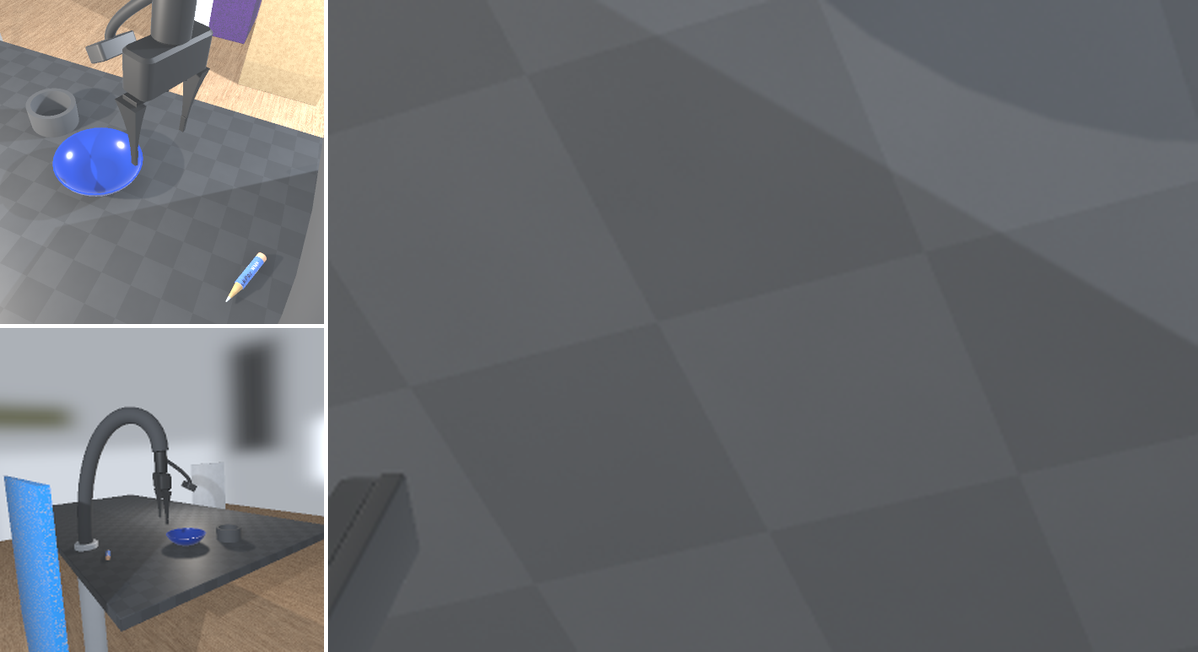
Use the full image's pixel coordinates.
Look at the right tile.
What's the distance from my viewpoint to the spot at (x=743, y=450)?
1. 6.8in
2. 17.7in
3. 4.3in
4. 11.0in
4.
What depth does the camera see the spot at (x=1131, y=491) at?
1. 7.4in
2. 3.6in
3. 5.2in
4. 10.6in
4.
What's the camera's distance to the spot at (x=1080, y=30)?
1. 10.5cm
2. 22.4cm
2.
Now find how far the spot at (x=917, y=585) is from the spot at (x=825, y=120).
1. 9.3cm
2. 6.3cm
1.
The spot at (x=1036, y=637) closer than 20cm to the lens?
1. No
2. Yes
1.
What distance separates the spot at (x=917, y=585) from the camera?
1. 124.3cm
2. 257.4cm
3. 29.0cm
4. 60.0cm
3.
